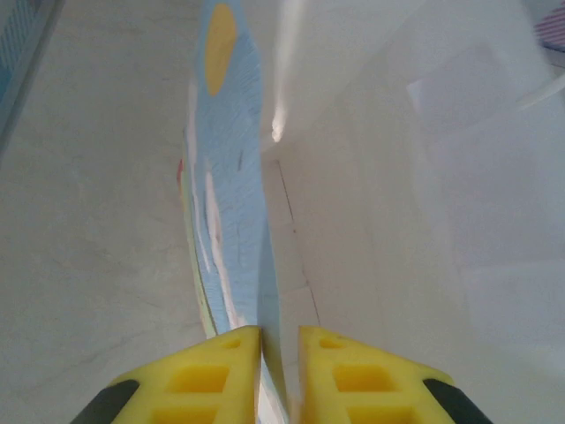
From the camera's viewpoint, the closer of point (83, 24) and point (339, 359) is point (339, 359).
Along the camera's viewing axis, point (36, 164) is 35.9 centimeters out.
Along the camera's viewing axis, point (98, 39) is 38.9 centimeters out.
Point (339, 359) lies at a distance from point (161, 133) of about 35.6 centimeters.
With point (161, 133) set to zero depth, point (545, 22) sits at 5.7 centimeters.
